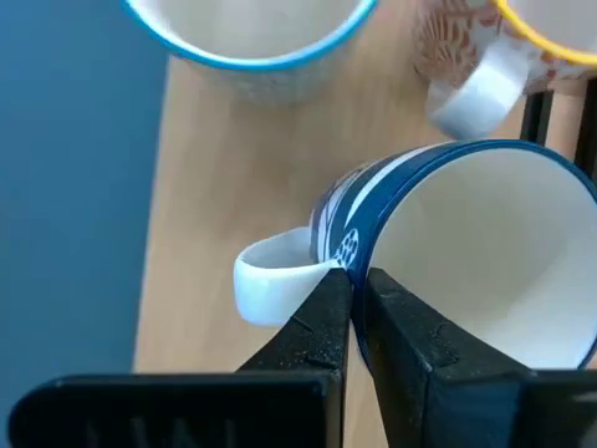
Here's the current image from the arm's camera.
What's the as-the-crow-flies distance from the blue-and-white mug located at (476, 269) to the blue-rimmed mug located at (246, 30)? No need to be exact.
around 17 cm

What's the as-the-crow-flies distance from the surface at (14, 156) to the surface at (199, 138)? No need to be exact.
around 14 cm

What's the as-the-crow-flies distance from the surface at (433, 321) to the surface at (323, 21)? No need to be exact.
around 19 cm

What's the as-the-crow-flies distance from the surface at (412, 100) to the surface at (529, 189)? No need to be exact.
around 12 cm

What's the depth to the blue-and-white mug located at (476, 269)? No need to be exact.
around 13 cm

Looking at this photo, would you say the surface at (14, 156) is nearer to the camera than the surface at (199, 138)?
nope

how far away is the surface at (323, 21) from the camera in this shot
No need to be exact.
around 22 cm

What's the depth to the blue-rimmed mug located at (246, 30)? No need to be exact.
around 22 cm

